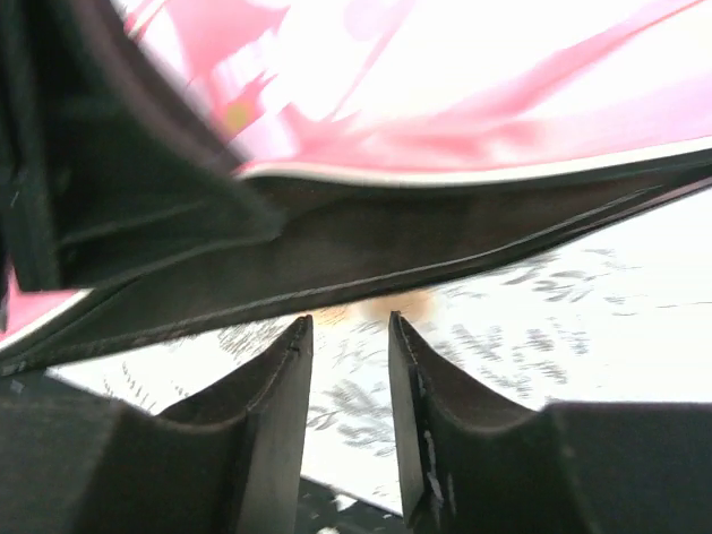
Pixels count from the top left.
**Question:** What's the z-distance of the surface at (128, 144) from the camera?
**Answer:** 11.4 cm

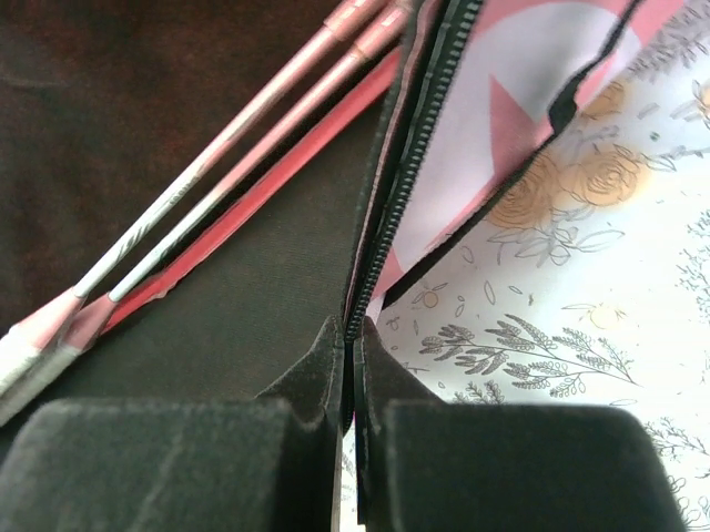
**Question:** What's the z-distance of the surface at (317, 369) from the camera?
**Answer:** 9.7 cm

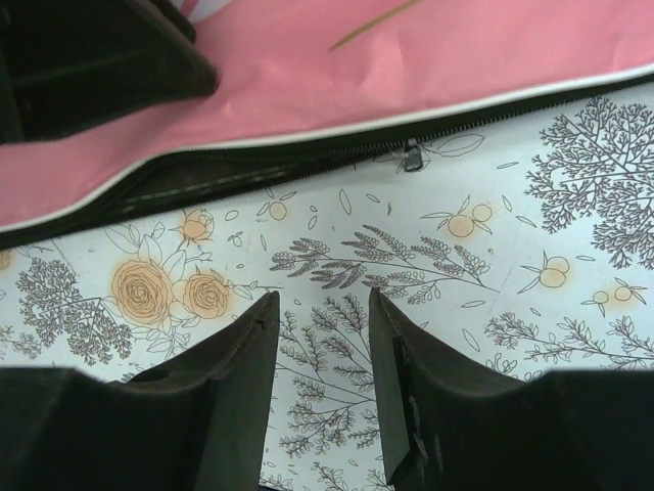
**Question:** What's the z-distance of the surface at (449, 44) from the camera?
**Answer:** 15.5 cm

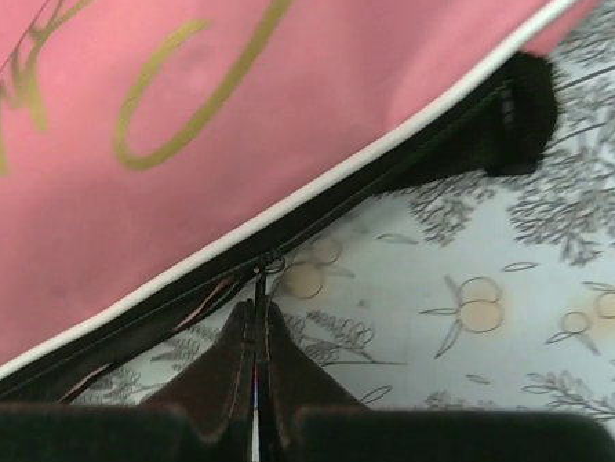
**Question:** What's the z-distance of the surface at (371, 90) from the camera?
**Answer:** 10.8 cm

